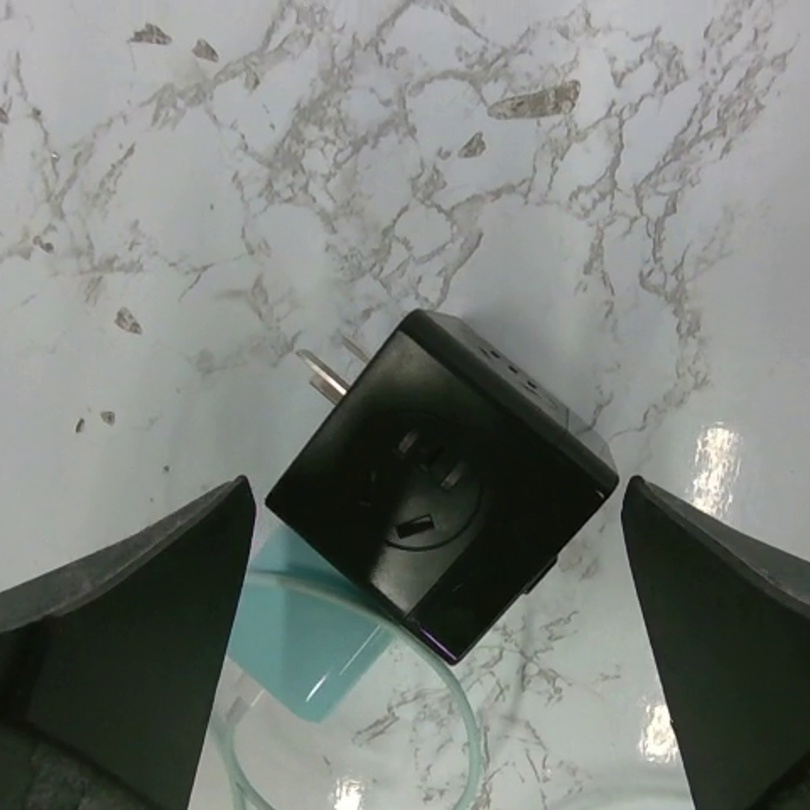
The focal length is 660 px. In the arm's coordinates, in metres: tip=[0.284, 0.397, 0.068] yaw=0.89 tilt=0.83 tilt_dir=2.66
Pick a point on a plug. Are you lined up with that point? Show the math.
Plug: pixel (444, 481)
Where the gripper would land if lowered straight down: (435, 498)
Error right in the picture ~ 0.003 m
Error up in the picture ~ 0.005 m
Picture right, in the arm's axes = (cos(yaw), sin(yaw)) = (cos(0.89), sin(0.89)) = (0.629, 0.777)
Picture up, in the arm's axes = (-sin(yaw), cos(yaw)) = (-0.777, 0.629)
Move = error right * picture right + error up * picture up = 0.003 * (0.629, 0.777) + 0.005 * (-0.777, 0.629) = (-0.002, 0.005) m
Target = tip + move = (0.284, 0.397) + (-0.002, 0.005) = (0.282, 0.402) m
Distance to move = sqrt((-0.002)**2 + 0.005**2) = 0.005 m
Lined up (within 0.02 m)? 0.005 < 0.02, so yes
